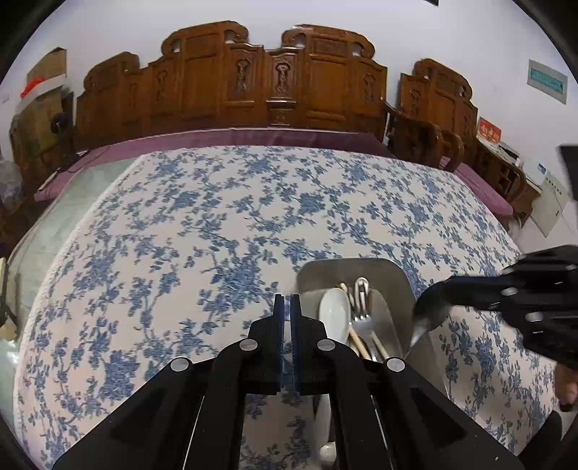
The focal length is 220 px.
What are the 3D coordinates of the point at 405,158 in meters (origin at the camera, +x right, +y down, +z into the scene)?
(0.522, -0.390, 0.844)

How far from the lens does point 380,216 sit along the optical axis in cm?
37.7

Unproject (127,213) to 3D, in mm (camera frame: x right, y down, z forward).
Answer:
(-307, -62, 338)

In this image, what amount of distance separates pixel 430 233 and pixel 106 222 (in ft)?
2.028

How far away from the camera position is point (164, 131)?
40.55 inches

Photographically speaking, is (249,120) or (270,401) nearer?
(270,401)

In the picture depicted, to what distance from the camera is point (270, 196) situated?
39.3cm

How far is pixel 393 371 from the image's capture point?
2.43 inches

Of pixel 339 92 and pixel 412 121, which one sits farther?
pixel 339 92

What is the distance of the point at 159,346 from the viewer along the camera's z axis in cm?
19.2

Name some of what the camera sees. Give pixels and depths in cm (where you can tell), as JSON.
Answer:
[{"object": "tablecloth", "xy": [217, 224], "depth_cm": 33.1}, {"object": "metal spoon", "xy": [428, 318]}, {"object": "purple cushion", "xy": [253, 139], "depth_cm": 90.8}, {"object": "metal tray", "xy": [394, 269], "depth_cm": 22.8}, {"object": "long carved wooden bench", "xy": [275, 83], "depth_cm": 95.4}, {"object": "white ceramic spoon", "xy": [334, 307], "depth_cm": 22.1}]

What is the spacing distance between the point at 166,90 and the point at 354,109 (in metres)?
1.085

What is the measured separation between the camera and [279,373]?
7.2 cm

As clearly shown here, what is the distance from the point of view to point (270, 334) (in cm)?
8.9

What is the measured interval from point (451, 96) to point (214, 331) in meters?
1.735

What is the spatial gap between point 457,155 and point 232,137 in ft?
3.234

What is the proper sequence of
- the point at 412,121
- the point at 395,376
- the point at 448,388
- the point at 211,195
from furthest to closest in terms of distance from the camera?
the point at 412,121
the point at 211,195
the point at 448,388
the point at 395,376

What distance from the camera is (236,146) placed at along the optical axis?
55.7 centimetres
